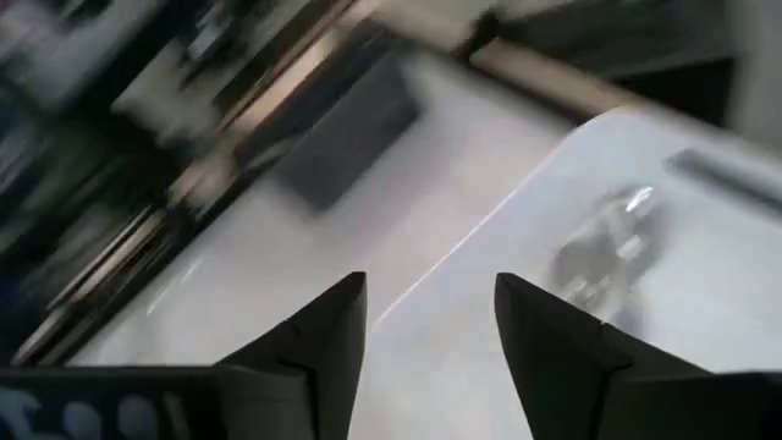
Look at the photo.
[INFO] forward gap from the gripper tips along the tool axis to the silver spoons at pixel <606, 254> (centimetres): 14.2
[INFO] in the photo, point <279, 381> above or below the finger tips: below
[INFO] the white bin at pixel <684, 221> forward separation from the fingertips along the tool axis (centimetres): 13.5
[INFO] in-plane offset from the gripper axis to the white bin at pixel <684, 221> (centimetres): 17.1 to the right, 3.0 down
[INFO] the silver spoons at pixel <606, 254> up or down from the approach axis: down
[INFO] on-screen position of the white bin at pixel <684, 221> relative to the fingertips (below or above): above
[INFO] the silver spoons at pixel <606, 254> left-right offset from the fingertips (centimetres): 12.9 to the right
